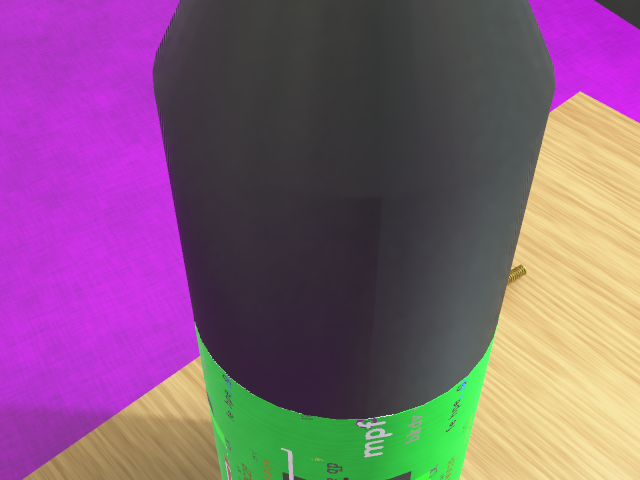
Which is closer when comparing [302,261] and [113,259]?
[302,261]

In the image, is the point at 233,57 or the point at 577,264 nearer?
the point at 233,57

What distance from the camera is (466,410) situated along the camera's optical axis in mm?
241

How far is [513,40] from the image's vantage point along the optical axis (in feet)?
0.535

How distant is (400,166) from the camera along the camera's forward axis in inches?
6.16

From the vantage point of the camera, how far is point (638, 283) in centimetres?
44.8

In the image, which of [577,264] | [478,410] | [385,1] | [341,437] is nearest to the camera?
[385,1]

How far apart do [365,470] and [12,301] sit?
0.272 m

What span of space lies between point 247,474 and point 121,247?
0.778 feet

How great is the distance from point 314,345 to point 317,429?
0.118ft

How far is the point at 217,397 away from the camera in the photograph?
242mm

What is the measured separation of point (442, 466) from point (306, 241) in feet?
0.381

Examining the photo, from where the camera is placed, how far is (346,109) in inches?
6.00

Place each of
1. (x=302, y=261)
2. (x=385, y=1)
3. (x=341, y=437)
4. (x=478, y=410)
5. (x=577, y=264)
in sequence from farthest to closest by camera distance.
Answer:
1. (x=577, y=264)
2. (x=478, y=410)
3. (x=341, y=437)
4. (x=302, y=261)
5. (x=385, y=1)

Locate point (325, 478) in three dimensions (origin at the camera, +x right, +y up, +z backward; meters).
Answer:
(0.002, -0.067, -0.237)

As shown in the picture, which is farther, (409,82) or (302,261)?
(302,261)

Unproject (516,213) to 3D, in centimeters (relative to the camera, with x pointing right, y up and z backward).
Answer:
(4.3, 0.6, -18.7)

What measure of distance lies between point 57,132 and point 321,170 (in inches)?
16.45

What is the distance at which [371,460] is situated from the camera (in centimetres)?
23.0

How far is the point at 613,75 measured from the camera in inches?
22.71

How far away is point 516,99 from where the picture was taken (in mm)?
165

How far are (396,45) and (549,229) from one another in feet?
1.138

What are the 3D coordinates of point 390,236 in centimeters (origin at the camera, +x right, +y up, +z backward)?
(1.4, 0.1, -16.6)
